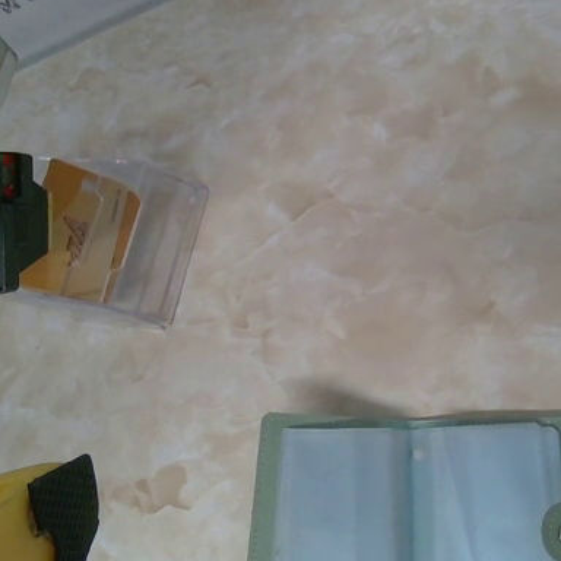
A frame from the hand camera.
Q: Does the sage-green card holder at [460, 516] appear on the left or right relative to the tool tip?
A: Right
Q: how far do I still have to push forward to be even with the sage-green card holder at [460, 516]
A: 11.7 cm
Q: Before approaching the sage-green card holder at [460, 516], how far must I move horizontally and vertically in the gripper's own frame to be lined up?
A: 4.4 cm right and 13.9 cm down
